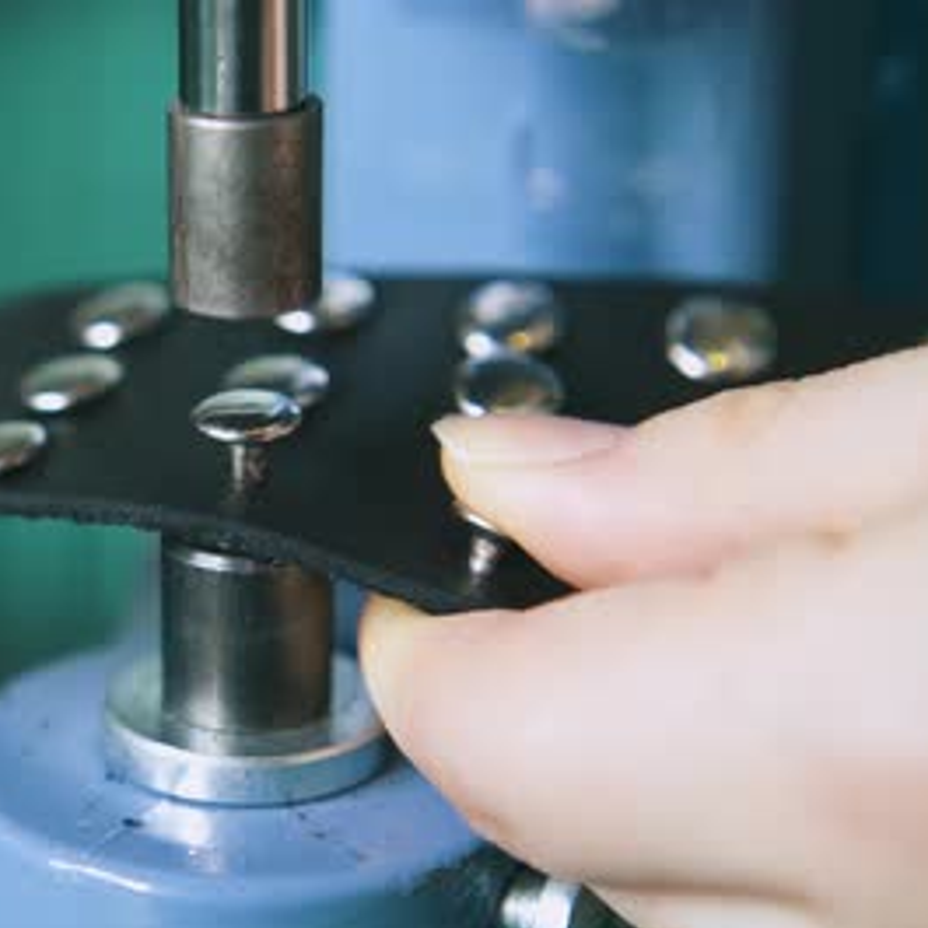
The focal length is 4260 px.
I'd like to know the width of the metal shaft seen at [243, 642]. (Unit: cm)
1.5 centimeters
